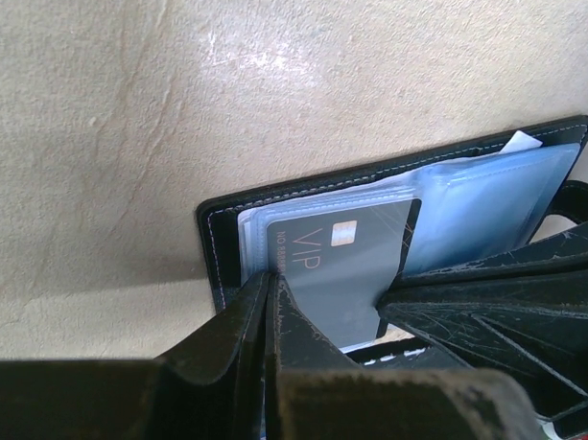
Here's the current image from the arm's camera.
How far are the fingers' ends from the grey credit card (mm)? No need to be exact. Number only.

27

Checking alignment with the card holder at <567, 130>: does the arm go left or right?

right

how far is the card holder at <567, 130> in front of gripper along the direction its pointing
In mm, please. No need to be exact. Number only.

49

